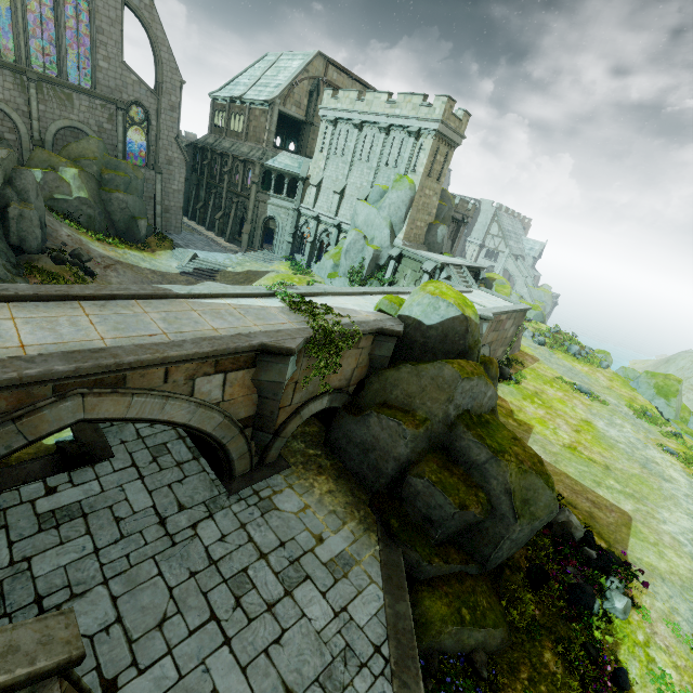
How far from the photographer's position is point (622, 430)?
2247 cm

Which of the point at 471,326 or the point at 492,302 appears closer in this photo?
the point at 471,326

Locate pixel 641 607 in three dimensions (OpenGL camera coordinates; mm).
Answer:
(8941, -7924, -10500)

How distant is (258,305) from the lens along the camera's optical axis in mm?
11953

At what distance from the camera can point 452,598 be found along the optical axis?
9734mm

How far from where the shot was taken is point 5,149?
19531mm

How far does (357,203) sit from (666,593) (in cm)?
2896

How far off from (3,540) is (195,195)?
44.8 metres

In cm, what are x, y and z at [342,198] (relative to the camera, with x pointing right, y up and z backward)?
(-36, 1409, -3303)

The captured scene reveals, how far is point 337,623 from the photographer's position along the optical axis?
8.22 meters

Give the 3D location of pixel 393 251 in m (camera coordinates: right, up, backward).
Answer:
(3.92, 7.88, -28.81)

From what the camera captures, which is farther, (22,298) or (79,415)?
(22,298)

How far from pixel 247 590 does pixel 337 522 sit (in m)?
3.20

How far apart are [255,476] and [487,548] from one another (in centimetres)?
758

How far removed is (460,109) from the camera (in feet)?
89.9

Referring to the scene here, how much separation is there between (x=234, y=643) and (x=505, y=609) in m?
7.90

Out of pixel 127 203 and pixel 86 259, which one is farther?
pixel 127 203

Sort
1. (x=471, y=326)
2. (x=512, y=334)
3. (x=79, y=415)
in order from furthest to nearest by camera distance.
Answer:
(x=512, y=334) > (x=471, y=326) > (x=79, y=415)

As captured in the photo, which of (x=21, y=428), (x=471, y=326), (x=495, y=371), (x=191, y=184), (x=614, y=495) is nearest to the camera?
(x=21, y=428)

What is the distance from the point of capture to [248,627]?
25.2 ft

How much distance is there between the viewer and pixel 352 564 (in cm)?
962

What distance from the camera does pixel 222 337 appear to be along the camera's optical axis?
8.70 metres

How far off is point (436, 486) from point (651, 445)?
19.8 meters
